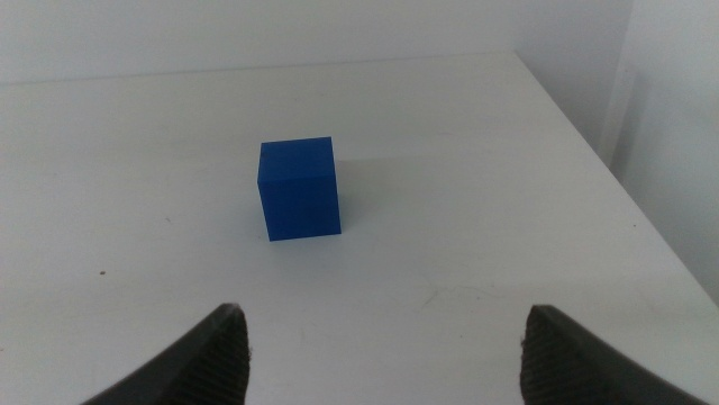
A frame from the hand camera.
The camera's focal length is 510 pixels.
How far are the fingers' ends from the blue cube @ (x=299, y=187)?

21.8 centimetres.

